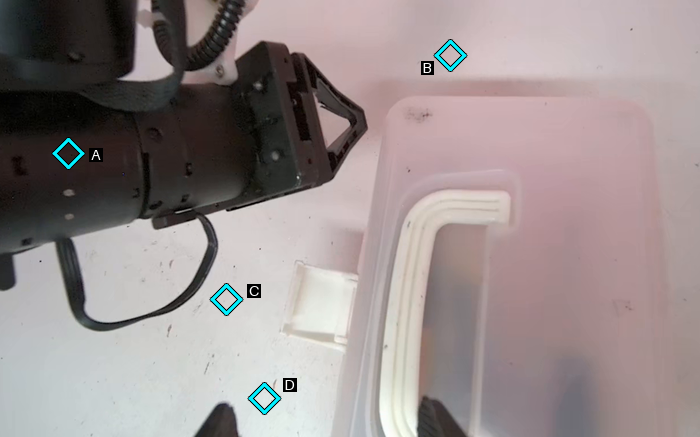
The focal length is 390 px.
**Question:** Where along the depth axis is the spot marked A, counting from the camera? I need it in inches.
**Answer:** 4.8

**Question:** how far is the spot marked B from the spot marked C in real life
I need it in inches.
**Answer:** 12.7

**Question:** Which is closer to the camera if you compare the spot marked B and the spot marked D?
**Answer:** spot marked D

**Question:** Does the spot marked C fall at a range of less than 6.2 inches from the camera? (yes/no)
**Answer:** no

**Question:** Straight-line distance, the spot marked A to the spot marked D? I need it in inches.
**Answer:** 10.3

